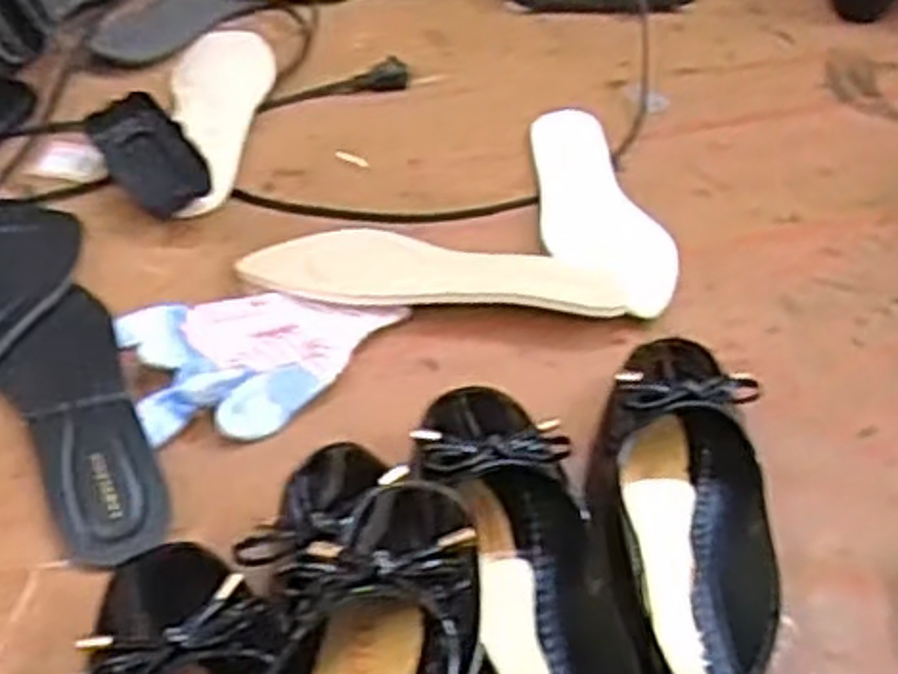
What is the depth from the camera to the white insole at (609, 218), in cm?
73.2
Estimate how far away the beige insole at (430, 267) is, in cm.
63.6
